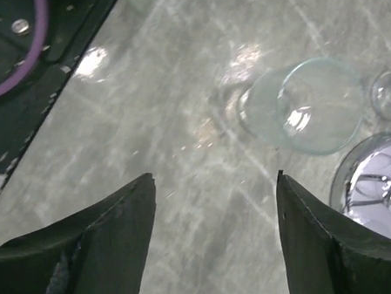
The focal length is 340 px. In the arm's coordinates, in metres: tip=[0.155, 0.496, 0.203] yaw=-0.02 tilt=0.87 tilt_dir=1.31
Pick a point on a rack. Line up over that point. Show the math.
Rack: at (390, 185)
Where the gripper would land: (171, 151)
Offset right in the picture ≈ 0.227 m
Offset up in the picture ≈ -0.038 m
Picture right, in the arm's axes = (cos(yaw), sin(yaw)) = (cos(-0.02), sin(-0.02)) = (1.000, -0.020)
Picture up, in the arm's axes = (-sin(yaw), cos(yaw)) = (0.020, 1.000)
Move = offset right * picture right + offset up * picture up = 0.227 * (1.000, -0.020) + (-0.038) * (0.020, 1.000) = (0.226, -0.043) m
Target = tip + move = (0.155, 0.496) + (0.226, -0.043) = (0.381, 0.453) m
Length of the move = sqrt(0.226^2 + (-0.043)^2) = 0.230 m
Lined up to begin with (within 0.02 m)? 0.230 >= 0.02, so no
